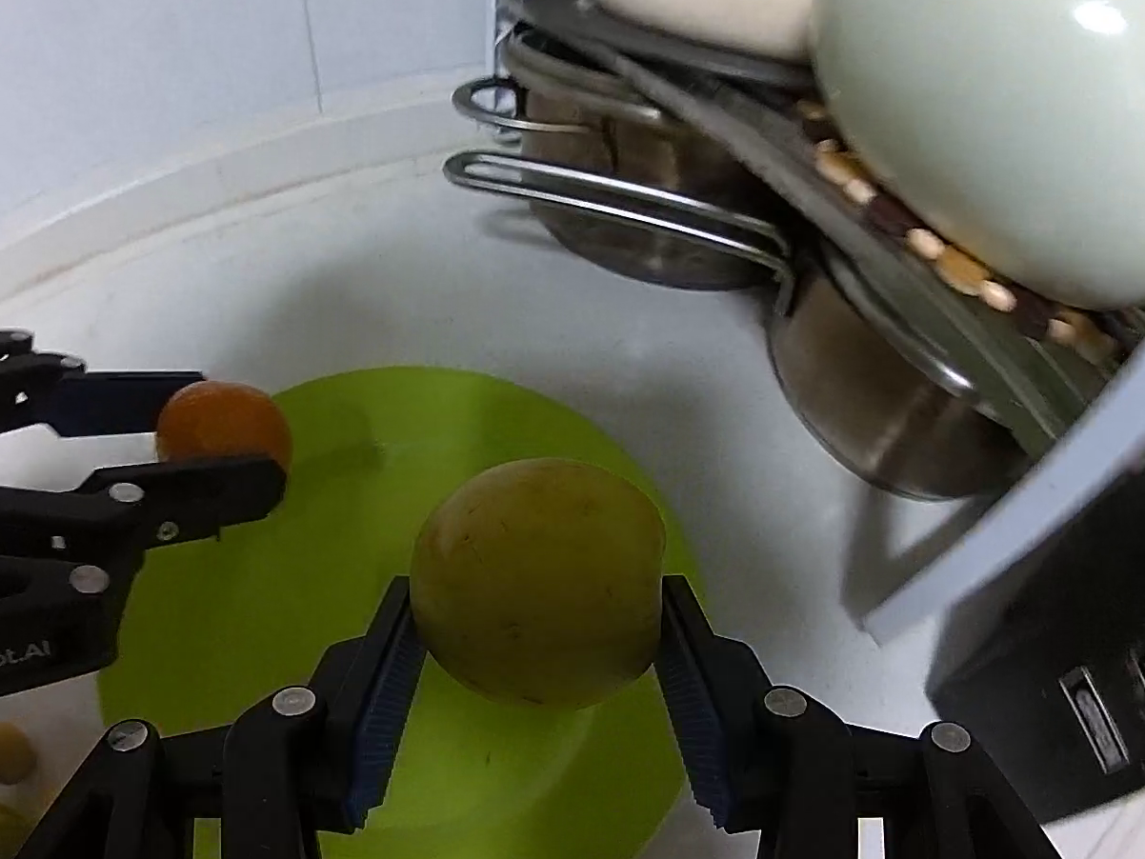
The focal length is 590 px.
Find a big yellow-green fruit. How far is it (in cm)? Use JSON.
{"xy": [537, 569], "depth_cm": 8.5}
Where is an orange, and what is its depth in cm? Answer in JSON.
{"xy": [209, 418], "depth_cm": 13.9}
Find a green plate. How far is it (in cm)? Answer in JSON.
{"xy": [511, 814], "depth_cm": 15.1}
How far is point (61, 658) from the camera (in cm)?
6.5
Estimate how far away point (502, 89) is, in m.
0.285
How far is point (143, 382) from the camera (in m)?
0.139
